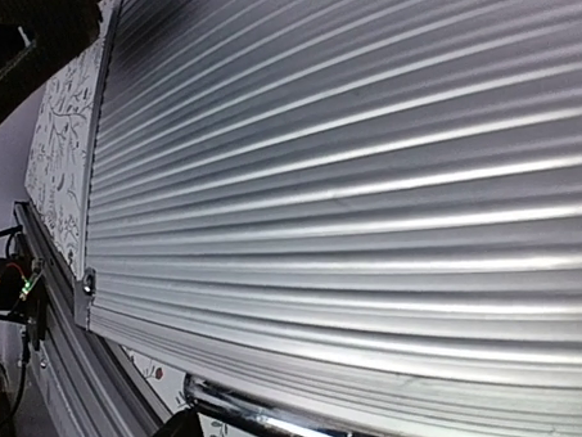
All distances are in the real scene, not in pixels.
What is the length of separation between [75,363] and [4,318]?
0.686ft

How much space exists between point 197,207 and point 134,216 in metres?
0.029

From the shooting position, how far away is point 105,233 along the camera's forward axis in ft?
0.376

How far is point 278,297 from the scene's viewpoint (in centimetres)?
6.4

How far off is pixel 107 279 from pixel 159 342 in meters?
0.034

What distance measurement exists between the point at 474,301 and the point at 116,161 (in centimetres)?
10.2

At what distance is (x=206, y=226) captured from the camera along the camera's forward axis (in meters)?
0.079

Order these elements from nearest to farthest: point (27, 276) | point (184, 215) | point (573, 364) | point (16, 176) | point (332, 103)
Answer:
point (573, 364) → point (332, 103) → point (184, 215) → point (27, 276) → point (16, 176)

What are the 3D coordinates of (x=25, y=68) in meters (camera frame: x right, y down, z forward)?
(-0.065, -0.035, 0.089)

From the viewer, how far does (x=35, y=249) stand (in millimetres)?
454

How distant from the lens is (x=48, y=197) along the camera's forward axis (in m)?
0.425

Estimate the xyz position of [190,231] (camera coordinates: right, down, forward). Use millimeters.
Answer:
(-19, 3, 82)

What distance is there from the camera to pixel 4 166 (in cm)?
58.8

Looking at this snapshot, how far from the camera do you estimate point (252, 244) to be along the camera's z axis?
0.069 m

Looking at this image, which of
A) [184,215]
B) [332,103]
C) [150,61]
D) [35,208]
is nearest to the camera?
[332,103]

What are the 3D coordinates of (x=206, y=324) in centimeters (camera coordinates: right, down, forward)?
(-1.5, 1.9, 7.6)

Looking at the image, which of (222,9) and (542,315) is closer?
(542,315)

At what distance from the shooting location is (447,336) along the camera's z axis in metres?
0.044

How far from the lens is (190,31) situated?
93mm

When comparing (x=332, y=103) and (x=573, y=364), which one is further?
(x=332, y=103)

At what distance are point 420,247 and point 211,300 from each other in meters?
0.041

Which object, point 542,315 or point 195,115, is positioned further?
point 195,115

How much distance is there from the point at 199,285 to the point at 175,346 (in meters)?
0.015
